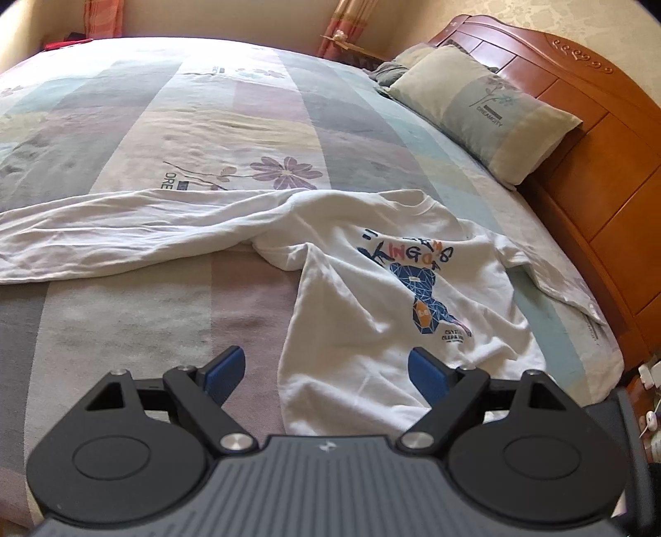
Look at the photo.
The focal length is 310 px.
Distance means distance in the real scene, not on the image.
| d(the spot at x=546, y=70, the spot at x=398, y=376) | 1277 mm |
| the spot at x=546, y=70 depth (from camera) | 752 mm |
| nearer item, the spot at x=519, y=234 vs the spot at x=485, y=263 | the spot at x=485, y=263 |
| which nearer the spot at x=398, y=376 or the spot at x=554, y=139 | the spot at x=398, y=376 |
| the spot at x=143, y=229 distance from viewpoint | 287 mm |
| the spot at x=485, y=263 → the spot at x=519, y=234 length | 279 mm |
